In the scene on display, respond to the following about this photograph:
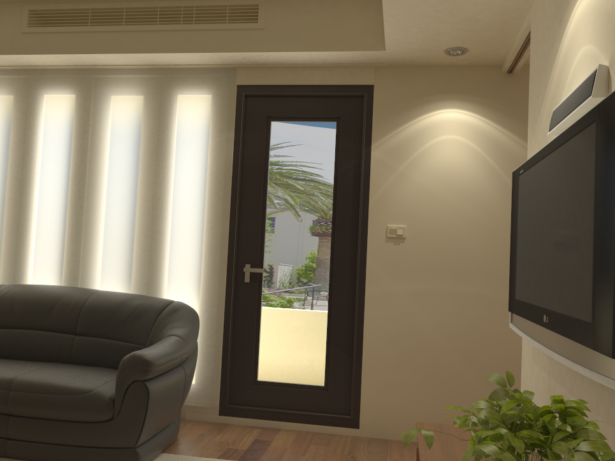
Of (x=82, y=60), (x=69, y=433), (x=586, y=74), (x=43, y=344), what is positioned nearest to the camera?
(x=586, y=74)

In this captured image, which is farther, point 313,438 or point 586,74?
point 313,438

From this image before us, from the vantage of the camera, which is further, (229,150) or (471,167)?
(229,150)

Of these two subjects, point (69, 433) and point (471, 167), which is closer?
point (69, 433)

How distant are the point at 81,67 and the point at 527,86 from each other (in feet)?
10.8

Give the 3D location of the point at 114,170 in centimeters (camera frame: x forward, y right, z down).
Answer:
(429, -146, -46)

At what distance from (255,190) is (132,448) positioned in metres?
1.91

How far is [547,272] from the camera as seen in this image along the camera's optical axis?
79.5 inches

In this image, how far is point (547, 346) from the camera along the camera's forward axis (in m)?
2.03

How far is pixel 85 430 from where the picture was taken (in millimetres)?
3116

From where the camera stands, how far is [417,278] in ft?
12.8

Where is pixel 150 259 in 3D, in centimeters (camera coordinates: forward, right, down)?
(420, -117, 22)

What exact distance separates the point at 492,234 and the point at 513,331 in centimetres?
66

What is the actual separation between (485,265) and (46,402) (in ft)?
9.29

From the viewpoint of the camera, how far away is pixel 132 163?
427cm

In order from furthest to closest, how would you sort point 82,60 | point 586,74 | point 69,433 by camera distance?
point 82,60 → point 69,433 → point 586,74

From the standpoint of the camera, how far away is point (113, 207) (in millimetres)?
4273

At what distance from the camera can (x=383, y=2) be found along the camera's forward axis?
3.02 meters

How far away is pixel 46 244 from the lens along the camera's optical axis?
4.34 meters

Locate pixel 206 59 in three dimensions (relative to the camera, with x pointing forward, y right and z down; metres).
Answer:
(4.06, -0.72, -1.23)

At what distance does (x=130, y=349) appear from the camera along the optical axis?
372 centimetres

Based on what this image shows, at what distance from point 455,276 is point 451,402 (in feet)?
2.79

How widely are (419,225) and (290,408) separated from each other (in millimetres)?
1578
